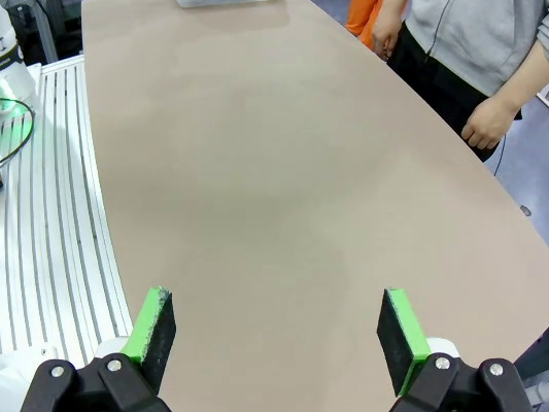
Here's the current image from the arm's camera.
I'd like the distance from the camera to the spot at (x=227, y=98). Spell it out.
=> Sixty-one centimetres
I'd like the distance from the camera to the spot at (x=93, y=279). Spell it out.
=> Fifty-four centimetres
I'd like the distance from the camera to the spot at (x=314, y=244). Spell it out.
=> Forty-six centimetres
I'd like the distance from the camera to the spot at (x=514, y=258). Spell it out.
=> Forty-seven centimetres
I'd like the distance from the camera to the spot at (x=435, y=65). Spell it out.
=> Seventy-eight centimetres
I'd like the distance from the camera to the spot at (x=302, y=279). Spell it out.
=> Forty-three centimetres
